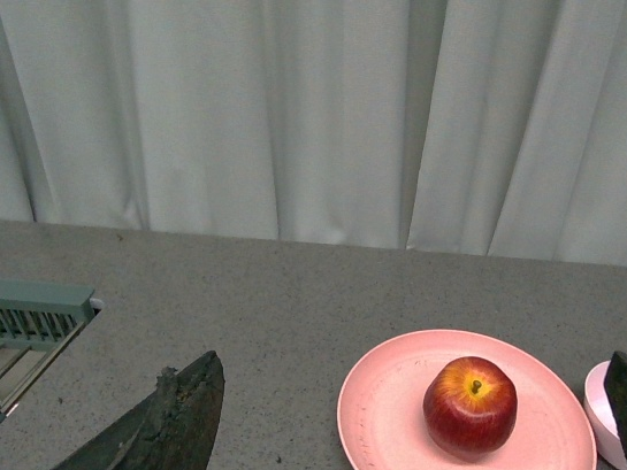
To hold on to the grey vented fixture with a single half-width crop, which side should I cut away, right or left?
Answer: Right.
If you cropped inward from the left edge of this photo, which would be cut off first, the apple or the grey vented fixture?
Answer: The grey vented fixture.
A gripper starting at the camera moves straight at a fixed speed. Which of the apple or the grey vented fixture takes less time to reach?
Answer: The apple.
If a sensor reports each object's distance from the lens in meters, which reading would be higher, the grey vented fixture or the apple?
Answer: The grey vented fixture.
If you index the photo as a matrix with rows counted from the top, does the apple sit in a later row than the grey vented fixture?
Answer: Yes.
